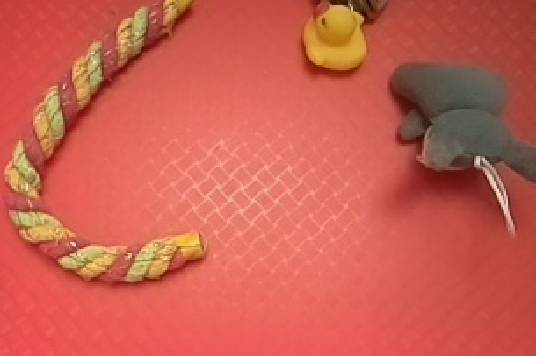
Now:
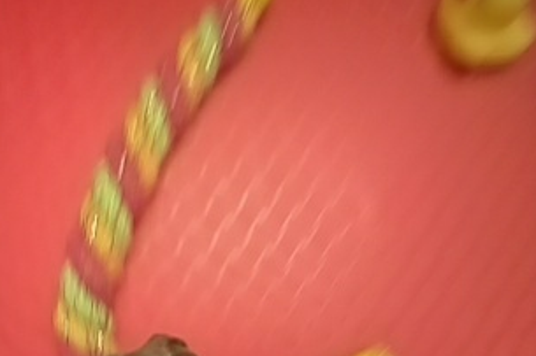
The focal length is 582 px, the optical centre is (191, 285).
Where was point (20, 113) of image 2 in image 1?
[20, 48]
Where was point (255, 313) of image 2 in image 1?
[131, 198]
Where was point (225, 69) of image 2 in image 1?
[149, 43]
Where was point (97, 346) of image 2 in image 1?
[24, 191]
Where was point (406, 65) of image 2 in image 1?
[274, 60]
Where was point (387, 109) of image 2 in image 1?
[252, 87]
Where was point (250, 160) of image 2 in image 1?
[153, 103]
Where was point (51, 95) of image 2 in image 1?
[41, 41]
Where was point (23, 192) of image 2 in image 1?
[10, 96]
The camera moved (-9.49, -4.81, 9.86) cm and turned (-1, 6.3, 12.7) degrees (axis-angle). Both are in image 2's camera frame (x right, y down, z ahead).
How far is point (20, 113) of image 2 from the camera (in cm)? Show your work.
In image 1: (20, 48)
Lens distortion: small
Corrected for the turn = (20, 48) rotated by (1, -6.3, -12.7) degrees = (-106, 78)
Disparity in x = -106 − 20 = -126 px
Pixels from centre = -106 − 191 = -297 px
Depth = (focal length × move right − pixels from centre × move ahead) ÷ disparity = (582 × (-9.49) − (-297) × 9.86) ÷ (-126) = (-5523.18 − (-2928.42)) ÷ (-126) = -2594.76 ÷ (-126) = 20.6 cm
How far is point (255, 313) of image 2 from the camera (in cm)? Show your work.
In image 1: (131, 198)
Lens distortion: small
Corrected for the turn = (131, 198) rotated by (1, -6.3, -12.7) degrees = (46, 209)
Disparity in x = 46 − 255 = -209 px
Pixels from centre = 46 − 191 = -145 px
Depth = (focal length × move right − pixels from centre × move ahead) ÷ disparity = (582 × (-9.49) − (-145) × 9.86) ÷ (-209) = (-5523.18 − (-1429.7)) ÷ (-209) = -4093.48 ÷ (-209) = 19.6 cm
